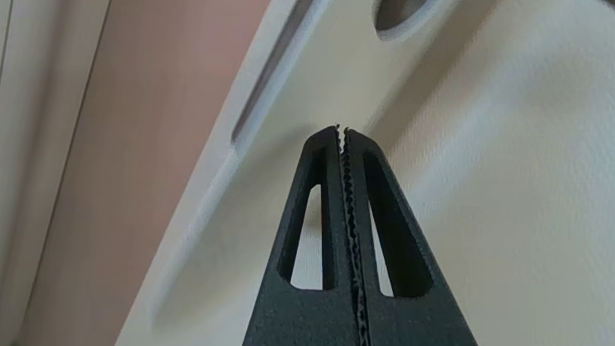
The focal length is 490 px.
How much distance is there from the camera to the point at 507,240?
0.605ft

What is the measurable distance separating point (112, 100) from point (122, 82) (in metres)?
0.032

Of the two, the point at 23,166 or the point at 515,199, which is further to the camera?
the point at 23,166

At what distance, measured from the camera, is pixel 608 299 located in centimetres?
16.2

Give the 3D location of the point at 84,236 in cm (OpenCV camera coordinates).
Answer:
(-30.3, 8.5, 64.9)

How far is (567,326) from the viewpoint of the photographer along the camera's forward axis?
172 mm

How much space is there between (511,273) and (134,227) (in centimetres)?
44.1

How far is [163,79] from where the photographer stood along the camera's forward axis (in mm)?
482

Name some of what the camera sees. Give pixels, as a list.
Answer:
- blurred pale card (358, 63)

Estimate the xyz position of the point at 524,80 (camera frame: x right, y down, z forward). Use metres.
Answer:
(0.078, -0.033, 0.176)

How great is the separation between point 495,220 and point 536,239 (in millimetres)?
16

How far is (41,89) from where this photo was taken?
1.867 feet

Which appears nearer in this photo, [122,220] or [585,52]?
[585,52]

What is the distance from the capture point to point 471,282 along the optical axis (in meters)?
0.196

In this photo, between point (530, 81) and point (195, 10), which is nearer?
point (530, 81)

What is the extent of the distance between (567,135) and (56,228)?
75.6 cm

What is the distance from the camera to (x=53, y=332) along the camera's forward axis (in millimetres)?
752

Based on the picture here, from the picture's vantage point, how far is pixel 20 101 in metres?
0.547
